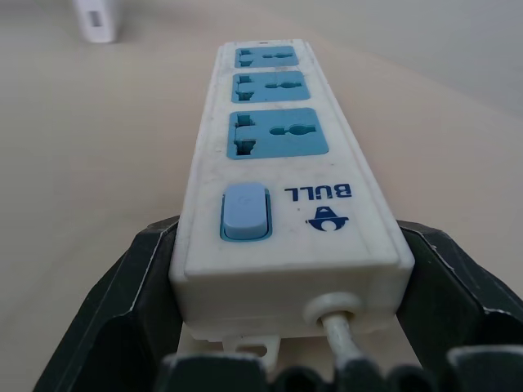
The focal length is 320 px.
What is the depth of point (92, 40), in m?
0.273
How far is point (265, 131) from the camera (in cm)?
10.9
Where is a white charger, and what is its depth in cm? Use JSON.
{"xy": [291, 248], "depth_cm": 7.1}
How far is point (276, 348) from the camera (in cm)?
8.2
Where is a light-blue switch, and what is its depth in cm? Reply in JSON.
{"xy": [246, 222], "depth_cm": 7.3}
